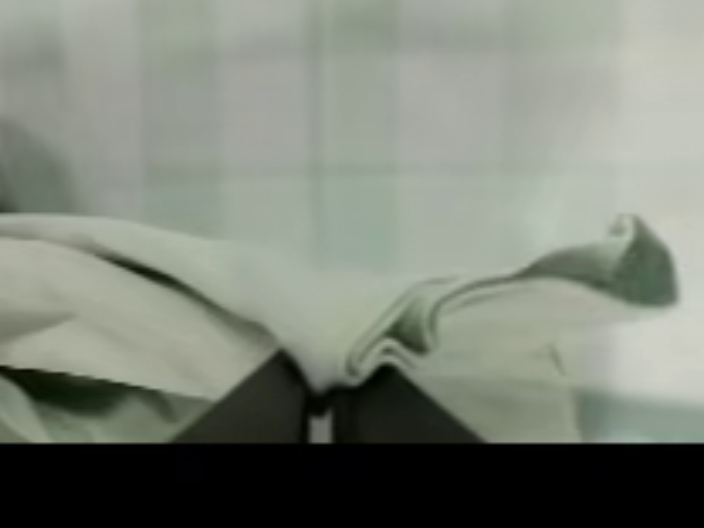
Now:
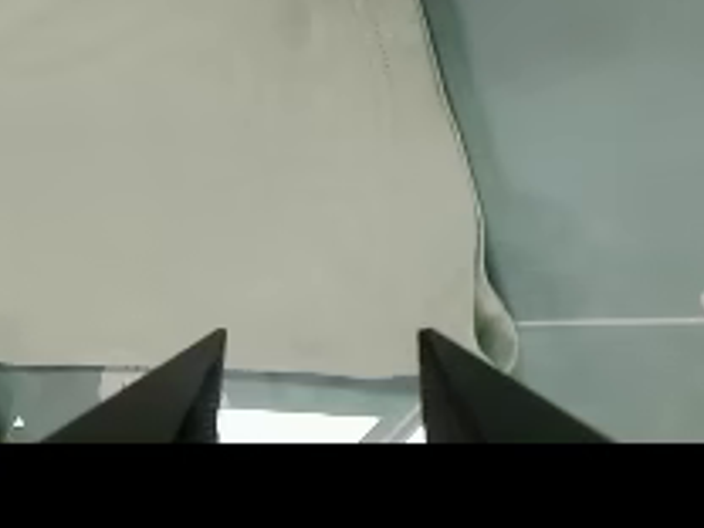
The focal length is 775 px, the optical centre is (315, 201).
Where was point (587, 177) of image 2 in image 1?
out of view
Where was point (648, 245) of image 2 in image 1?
out of view
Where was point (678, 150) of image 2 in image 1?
out of view
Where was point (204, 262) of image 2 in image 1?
out of view
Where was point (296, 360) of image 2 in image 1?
out of view
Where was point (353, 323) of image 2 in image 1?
out of view
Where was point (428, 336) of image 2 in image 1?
on the gripper
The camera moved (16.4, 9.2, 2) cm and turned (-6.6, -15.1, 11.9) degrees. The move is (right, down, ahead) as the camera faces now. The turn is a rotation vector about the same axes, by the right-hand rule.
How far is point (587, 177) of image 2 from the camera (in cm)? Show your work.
Match in image 1: out of view, so can't triangulate
Depth ≈ 23.0 cm
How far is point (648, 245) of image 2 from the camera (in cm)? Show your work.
Match in image 1: out of view, so can't triangulate
Depth ≈ 22.7 cm
